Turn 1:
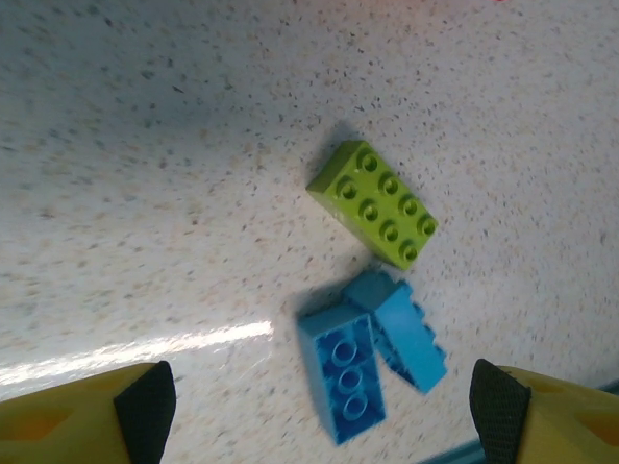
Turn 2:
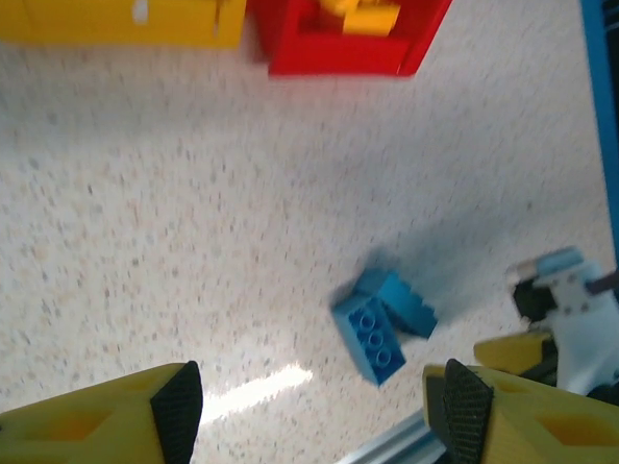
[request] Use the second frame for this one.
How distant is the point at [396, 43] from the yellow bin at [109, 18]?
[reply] 180 mm.
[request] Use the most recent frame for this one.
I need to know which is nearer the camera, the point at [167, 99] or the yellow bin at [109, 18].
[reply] The yellow bin at [109, 18].
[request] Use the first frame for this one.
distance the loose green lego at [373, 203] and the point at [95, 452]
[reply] 146 mm.
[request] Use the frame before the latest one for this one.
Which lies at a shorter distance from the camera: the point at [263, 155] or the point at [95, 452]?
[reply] The point at [95, 452].
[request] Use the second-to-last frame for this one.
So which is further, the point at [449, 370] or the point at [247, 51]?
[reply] The point at [449, 370].
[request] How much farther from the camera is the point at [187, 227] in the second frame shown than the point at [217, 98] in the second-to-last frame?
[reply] 87 mm.
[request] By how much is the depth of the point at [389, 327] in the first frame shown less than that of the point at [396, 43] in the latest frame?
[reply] 91 mm.
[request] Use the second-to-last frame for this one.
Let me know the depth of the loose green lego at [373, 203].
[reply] 186 mm.
